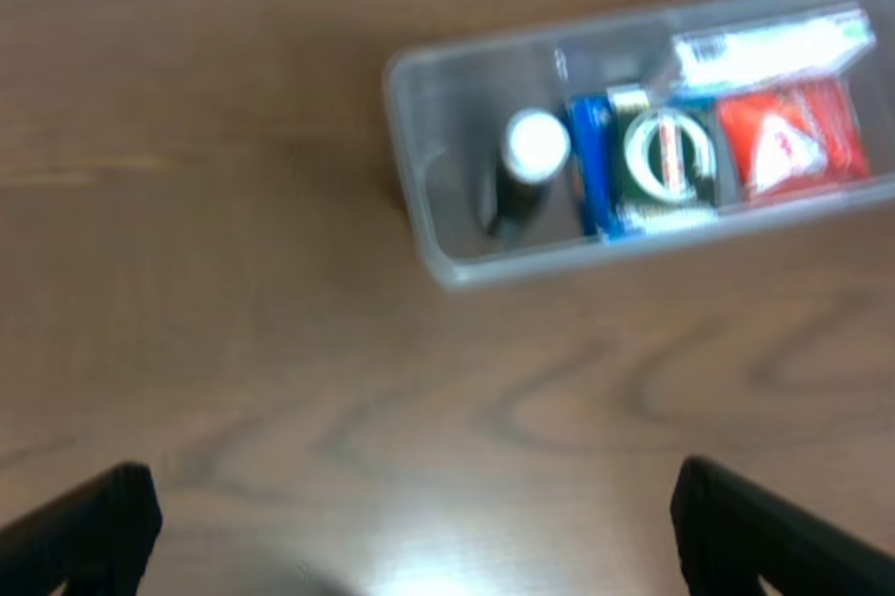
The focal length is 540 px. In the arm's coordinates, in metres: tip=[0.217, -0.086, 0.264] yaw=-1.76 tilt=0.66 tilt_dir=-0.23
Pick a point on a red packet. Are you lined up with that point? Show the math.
Red packet: at (788, 126)
Going straight down, the gripper lands at: (384, 427)
Error right in the image ≈ 0.242 m
Error up in the image ≈ 0.183 m
Image right, in the arm's axes = (cos(yaw), sin(yaw)) = (cos(-1.76), sin(-1.76)) = (-0.188, -0.982)
Image up, in the arm's axes = (-sin(yaw), cos(yaw)) = (0.982, -0.188)
Move = error right * image right + error up * image up = 0.242 * (-0.188, -0.982) + 0.183 * (0.982, -0.188) = (0.134, -0.272) m
Goal = tip + move = (0.217, -0.086) + (0.134, -0.272) = (0.351, -0.358) m
Distance to move = sqrt(0.134^2 + (-0.272)^2) = 0.303 m
Lined up (within 0.02 m)? 0.303 >= 0.02, so no
